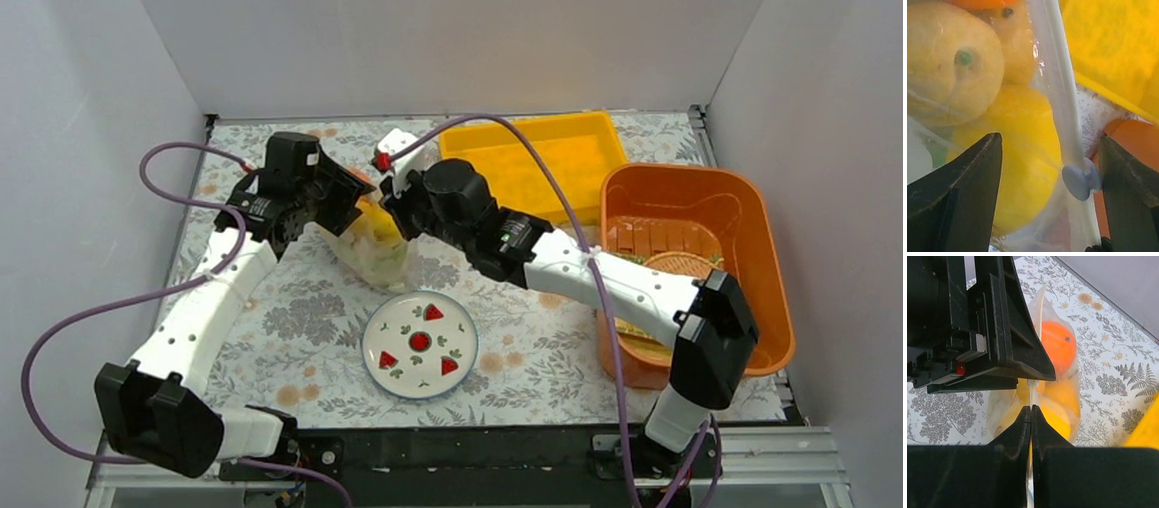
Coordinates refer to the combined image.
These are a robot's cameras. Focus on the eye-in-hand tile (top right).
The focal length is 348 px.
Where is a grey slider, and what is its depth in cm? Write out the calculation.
Pixel: (1079, 179)
Edge pixels: (1067, 187), (1099, 171)
Apparent span = √((1099 - 1067)² + (187 - 171)²) = 36 px
True span ≈ 1.5 cm
Distance from the camera = focal length · true span / apparent span = 348 · 1.5 / 36 = 14.5 cm
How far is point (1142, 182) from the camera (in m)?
0.090
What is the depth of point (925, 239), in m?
0.062
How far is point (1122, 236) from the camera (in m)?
0.097
